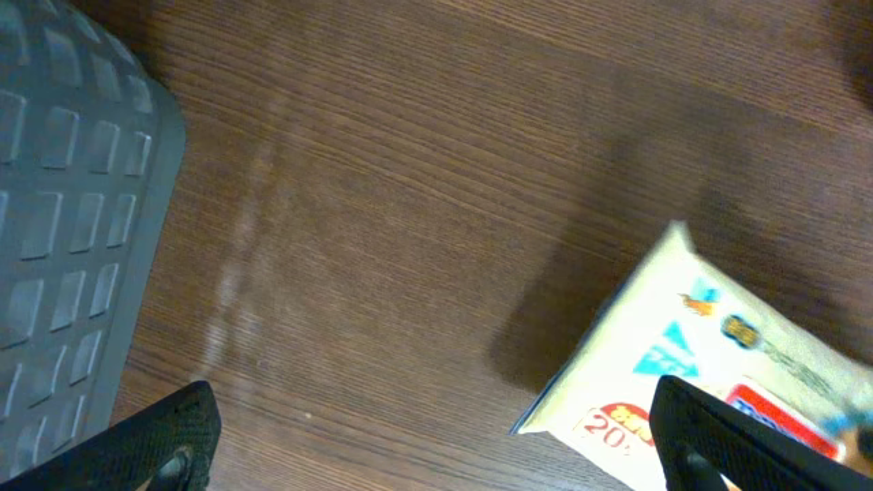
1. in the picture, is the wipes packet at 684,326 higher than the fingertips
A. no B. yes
B. yes
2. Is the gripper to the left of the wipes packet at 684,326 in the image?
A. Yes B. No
A. Yes
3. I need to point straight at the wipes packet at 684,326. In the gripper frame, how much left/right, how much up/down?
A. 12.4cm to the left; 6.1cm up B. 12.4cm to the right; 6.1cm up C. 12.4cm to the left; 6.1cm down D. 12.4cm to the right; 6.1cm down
D. 12.4cm to the right; 6.1cm down
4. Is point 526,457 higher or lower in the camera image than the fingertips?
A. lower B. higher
A. lower
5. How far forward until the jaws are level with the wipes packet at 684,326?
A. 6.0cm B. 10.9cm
B. 10.9cm
